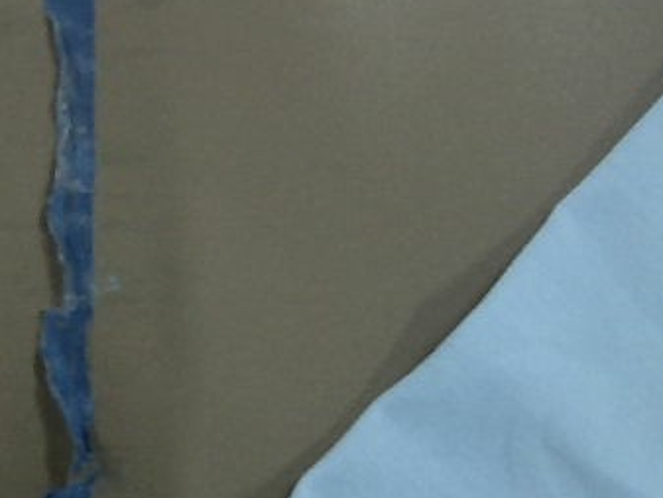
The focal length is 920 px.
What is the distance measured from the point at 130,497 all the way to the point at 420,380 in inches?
2.39

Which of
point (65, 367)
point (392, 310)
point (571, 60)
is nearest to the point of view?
point (65, 367)

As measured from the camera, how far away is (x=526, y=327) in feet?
0.637

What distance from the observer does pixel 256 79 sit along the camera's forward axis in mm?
186

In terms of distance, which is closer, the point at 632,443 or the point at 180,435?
the point at 180,435

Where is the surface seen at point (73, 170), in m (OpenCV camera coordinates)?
(-0.049, -0.015, 0.171)

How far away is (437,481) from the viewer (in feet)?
0.596

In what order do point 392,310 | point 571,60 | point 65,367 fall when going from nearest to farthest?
1. point 65,367
2. point 392,310
3. point 571,60

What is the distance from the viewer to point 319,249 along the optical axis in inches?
7.24

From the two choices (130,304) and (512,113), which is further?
(512,113)

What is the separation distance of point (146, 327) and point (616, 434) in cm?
9.9

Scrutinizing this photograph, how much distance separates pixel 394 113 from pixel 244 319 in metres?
0.055

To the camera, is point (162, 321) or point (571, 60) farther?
point (571, 60)

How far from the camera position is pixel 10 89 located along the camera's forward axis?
0.170 meters

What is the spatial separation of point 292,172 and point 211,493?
0.065 meters

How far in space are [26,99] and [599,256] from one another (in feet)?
0.403

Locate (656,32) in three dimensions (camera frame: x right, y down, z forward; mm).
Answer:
(73, -49, 219)

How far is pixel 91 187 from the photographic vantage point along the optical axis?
17.2cm

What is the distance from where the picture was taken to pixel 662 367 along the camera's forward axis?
0.202 meters

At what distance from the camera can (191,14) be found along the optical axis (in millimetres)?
185

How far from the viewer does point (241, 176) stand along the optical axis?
0.182 metres

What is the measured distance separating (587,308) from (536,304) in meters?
0.012

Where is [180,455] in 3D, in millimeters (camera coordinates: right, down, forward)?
(-28, 38, 168)
